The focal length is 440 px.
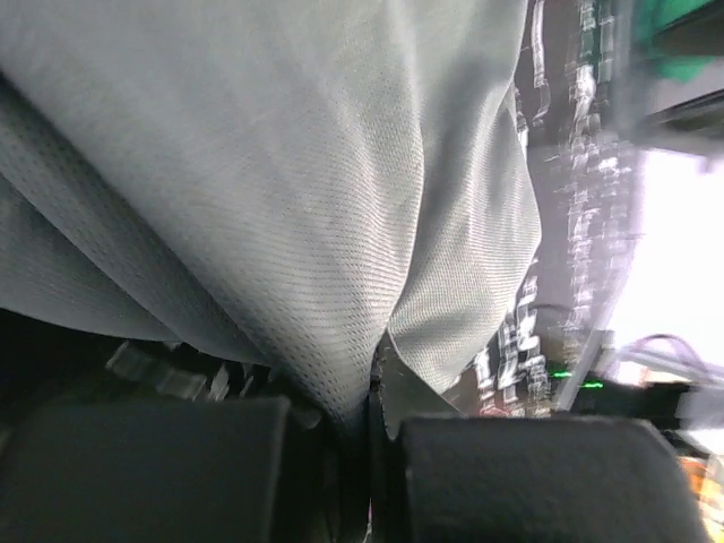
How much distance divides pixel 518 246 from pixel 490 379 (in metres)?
0.16

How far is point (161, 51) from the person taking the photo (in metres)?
0.09

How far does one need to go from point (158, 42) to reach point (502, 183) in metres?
0.16

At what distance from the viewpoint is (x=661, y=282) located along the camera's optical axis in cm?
78.4

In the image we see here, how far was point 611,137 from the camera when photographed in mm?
435

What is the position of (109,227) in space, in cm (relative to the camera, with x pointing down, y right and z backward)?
(-1.0, -5.1, -8.8)

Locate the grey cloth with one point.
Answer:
(339, 204)

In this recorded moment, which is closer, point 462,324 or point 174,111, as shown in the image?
point 174,111

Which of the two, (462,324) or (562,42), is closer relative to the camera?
(462,324)

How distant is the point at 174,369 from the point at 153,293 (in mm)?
45

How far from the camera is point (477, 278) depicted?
18.2cm

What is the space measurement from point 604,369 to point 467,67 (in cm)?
61.4

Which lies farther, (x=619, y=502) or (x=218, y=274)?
(x=218, y=274)

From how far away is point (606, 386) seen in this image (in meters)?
0.60

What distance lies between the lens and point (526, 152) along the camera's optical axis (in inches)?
11.36

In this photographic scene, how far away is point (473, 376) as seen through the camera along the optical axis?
0.31 meters

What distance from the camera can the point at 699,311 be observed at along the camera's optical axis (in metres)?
0.78

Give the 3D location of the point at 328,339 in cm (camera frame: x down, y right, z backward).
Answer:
(1.4, -0.8, -9.5)
